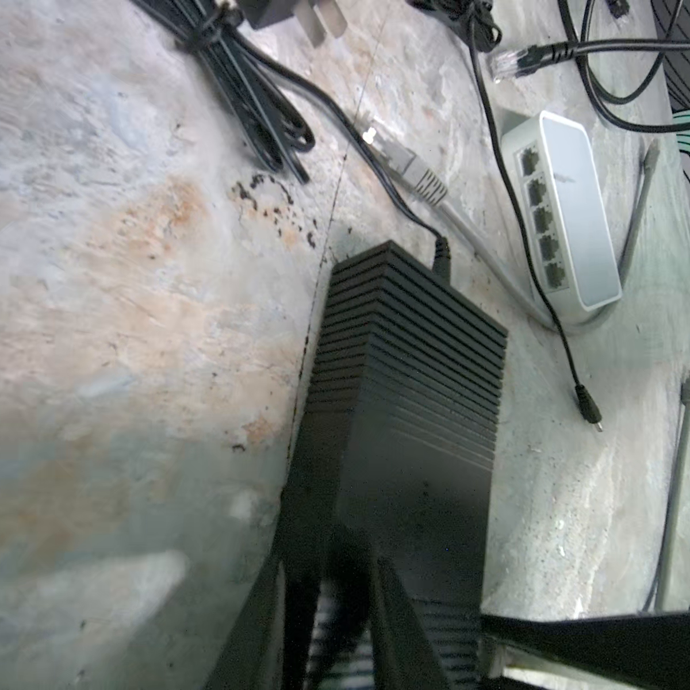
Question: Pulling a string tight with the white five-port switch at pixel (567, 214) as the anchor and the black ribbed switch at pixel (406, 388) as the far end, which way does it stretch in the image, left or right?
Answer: left

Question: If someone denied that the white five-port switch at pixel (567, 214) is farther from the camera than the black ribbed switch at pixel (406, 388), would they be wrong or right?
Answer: wrong

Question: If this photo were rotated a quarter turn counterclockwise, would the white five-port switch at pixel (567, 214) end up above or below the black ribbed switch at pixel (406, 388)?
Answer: above

